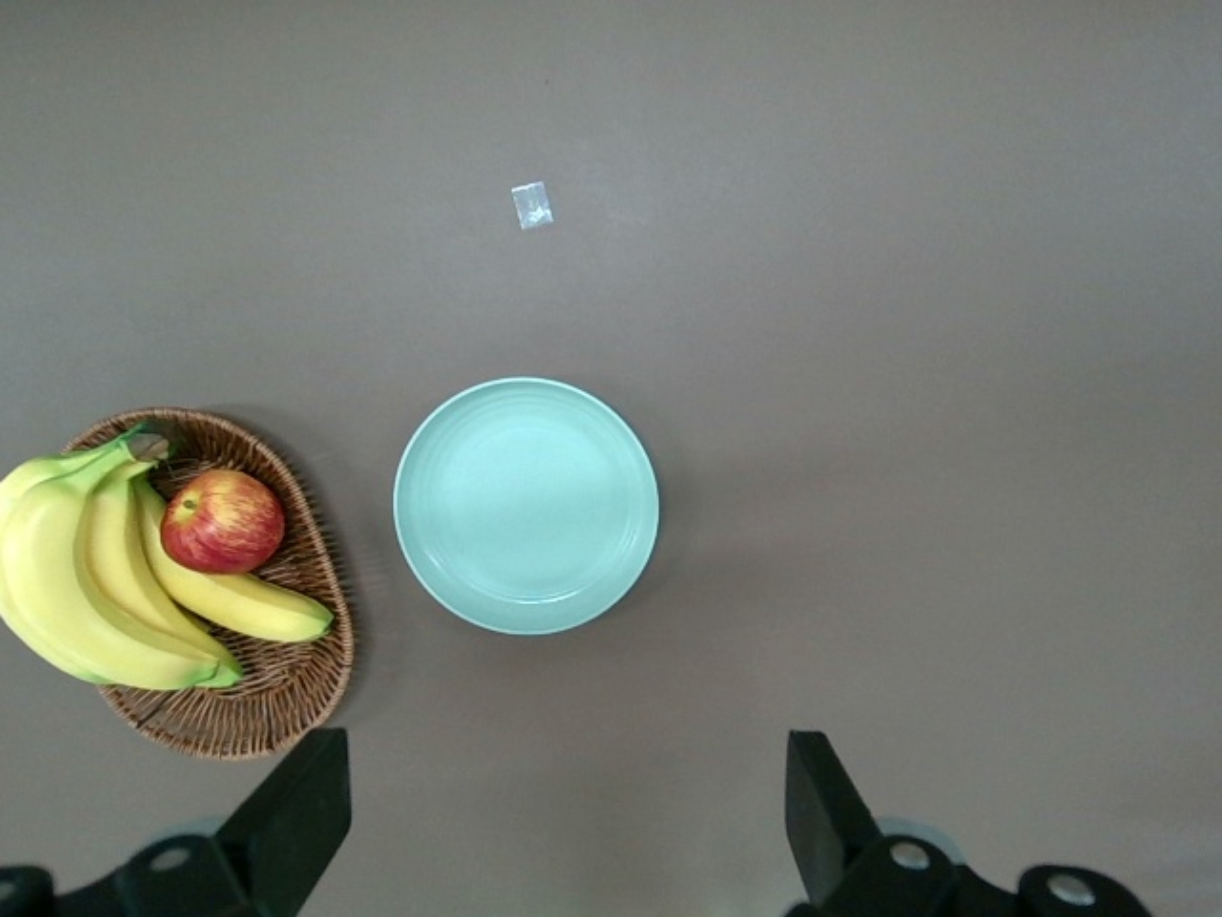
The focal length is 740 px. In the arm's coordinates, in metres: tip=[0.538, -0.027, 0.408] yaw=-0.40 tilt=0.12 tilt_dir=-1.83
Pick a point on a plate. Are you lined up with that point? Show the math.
Plate: pixel (524, 482)
Where the gripper would land: (594, 439)
Gap right in the picture ≈ -0.055 m
Gap up in the picture ≈ -0.033 m
Picture right, in the arm's axes = (cos(yaw), sin(yaw)) = (cos(-0.40), sin(-0.40)) = (0.921, -0.389)
Picture up, in the arm's axes = (-sin(yaw), cos(yaw)) = (0.389, 0.921)
Move = gap right · picture right + gap up · picture up = -0.055 · (0.921, -0.389) + (-0.033) · (0.389, 0.921) = (-0.063, -0.009) m
Target = tip + move = (0.538, -0.027) + (-0.063, -0.009) = (0.475, -0.036) m
Distance to move = √((-0.063)² + (-0.009)²) = 0.064 m
Lined up (within 0.02 m)? 0.064 ≥ 0.02, so no
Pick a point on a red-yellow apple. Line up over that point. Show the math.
Red-yellow apple: pixel (222, 524)
Where the gripper would land: (594, 439)
Gap right in the picture ≈ -0.254 m
Gap up in the picture ≈ -0.042 m
Picture right, in the arm's axes = (cos(yaw), sin(yaw)) = (cos(-0.40), sin(-0.40)) = (0.921, -0.389)
Picture up, in the arm's axes = (-sin(yaw), cos(yaw)) = (0.389, 0.921)
Move = gap right · picture right + gap up · picture up = -0.254 · (0.921, -0.389) + (-0.042) · (0.389, 0.921) = (-0.250, 0.060) m
Target = tip + move = (0.538, -0.027) + (-0.250, 0.060) = (0.288, 0.033) m
Distance to move = √((-0.250)² + 0.060²) = 0.257 m
Already lined up (within 0.02 m)? 0.257 ≥ 0.02, so no
